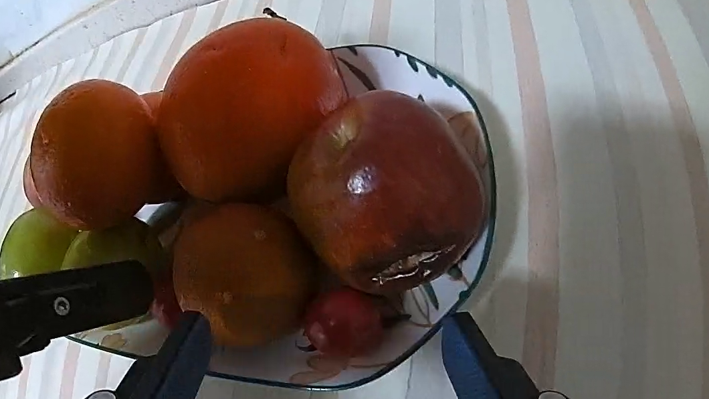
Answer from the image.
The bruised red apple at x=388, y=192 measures fifty-nine millimetres across.
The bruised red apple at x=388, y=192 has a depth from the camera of one hundred eighteen millimetres.
